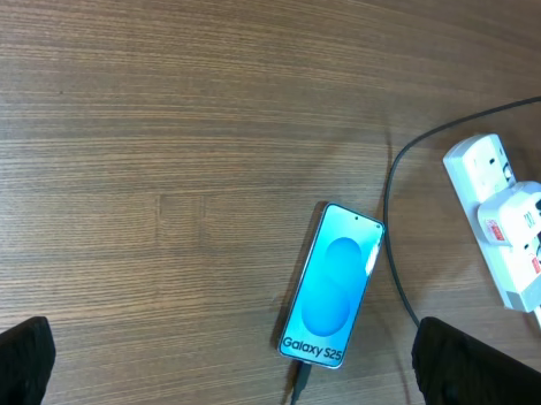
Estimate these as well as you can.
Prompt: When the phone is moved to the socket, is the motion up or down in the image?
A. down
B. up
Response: B.

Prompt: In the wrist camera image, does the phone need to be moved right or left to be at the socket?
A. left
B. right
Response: B.

